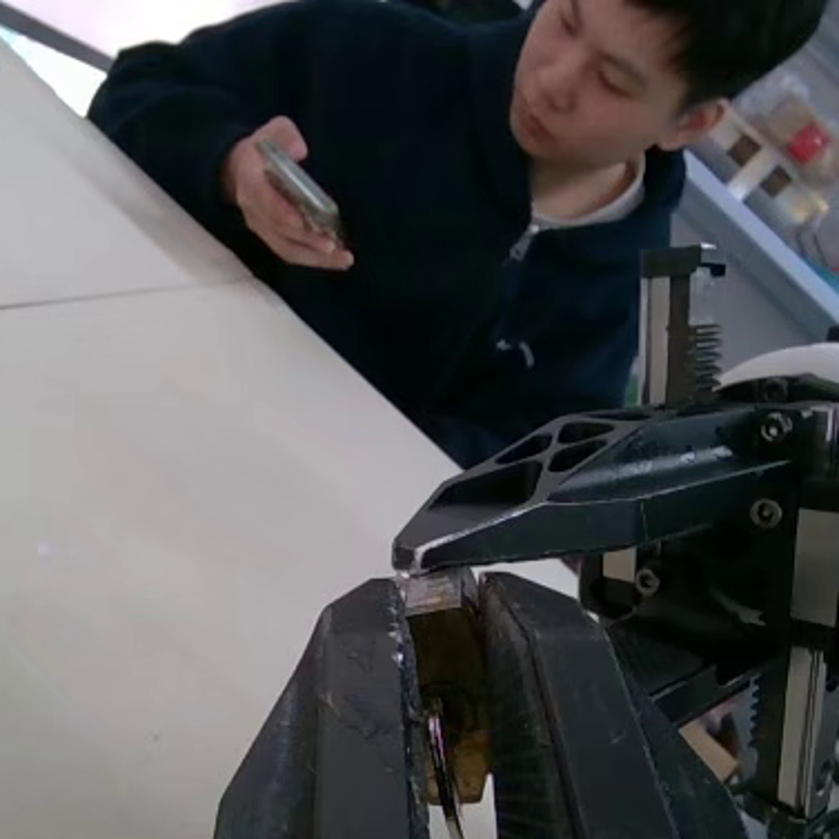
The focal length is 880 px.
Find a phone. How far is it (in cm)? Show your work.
Pixel: (299, 192)
Edges: (258, 146), (340, 232)
Span in the image = √((340 - 258)² + (232 - 146)²) = 119 px
Physical span ≈ 8.8 cm
Distance from the camera = focal length · physical span / span in the image = 880 · 8.8 / 119 = 65.1 cm
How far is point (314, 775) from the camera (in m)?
0.067
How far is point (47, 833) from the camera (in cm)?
20.6
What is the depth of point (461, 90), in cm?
73.7
